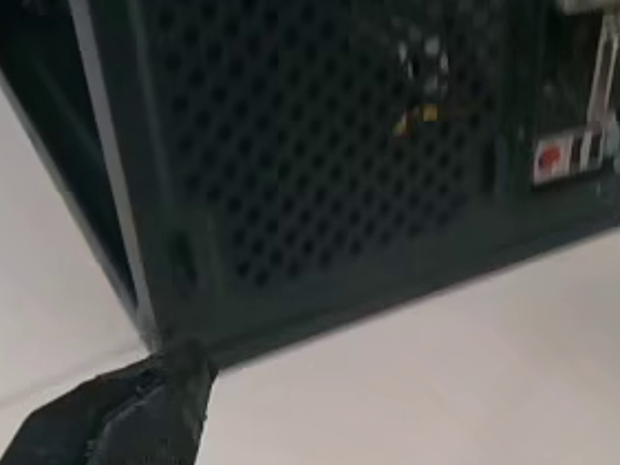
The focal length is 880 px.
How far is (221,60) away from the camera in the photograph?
22.4 cm

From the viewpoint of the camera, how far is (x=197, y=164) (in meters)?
0.234

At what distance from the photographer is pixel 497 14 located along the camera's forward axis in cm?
25.4

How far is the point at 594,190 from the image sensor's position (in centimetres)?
30.9

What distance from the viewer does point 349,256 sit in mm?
271

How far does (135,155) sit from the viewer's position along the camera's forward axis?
0.744 ft

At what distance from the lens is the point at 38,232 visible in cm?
34.5

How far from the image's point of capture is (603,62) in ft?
0.926

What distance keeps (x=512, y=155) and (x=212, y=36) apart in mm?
112

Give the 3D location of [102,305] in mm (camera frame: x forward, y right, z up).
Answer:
(307, -70, -25)

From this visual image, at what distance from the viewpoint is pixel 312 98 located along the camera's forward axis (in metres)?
0.239

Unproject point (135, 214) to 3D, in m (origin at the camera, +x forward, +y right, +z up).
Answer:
(0.235, -0.044, 0.004)

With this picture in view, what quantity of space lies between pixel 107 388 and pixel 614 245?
264mm

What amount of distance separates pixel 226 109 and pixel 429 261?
9.3 centimetres

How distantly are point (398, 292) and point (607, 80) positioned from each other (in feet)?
0.328

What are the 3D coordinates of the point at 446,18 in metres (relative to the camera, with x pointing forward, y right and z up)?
(0.248, 0.039, 0.060)

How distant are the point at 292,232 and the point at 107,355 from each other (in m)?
0.076
